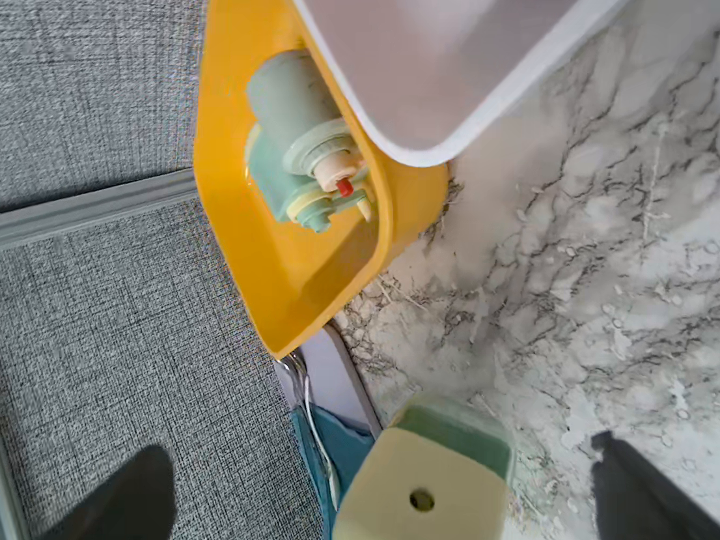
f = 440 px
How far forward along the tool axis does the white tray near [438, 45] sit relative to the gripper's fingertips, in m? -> about 0.21 metres
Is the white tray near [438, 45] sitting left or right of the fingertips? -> right
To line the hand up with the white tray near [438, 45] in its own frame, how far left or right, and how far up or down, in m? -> 0.03 metres right / 0.06 metres up
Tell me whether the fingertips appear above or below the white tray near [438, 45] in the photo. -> below
